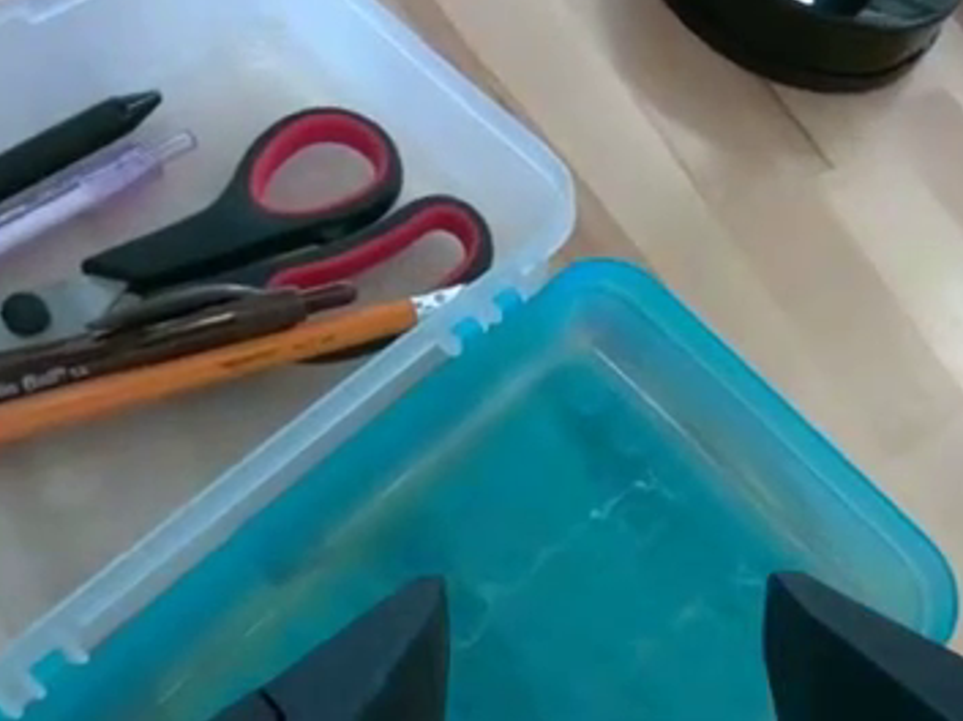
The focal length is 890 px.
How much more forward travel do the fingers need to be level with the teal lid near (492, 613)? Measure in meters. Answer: 0.097
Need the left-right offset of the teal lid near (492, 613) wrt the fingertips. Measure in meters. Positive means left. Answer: +0.024
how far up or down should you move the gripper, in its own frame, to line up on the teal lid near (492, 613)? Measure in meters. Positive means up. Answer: -0.053
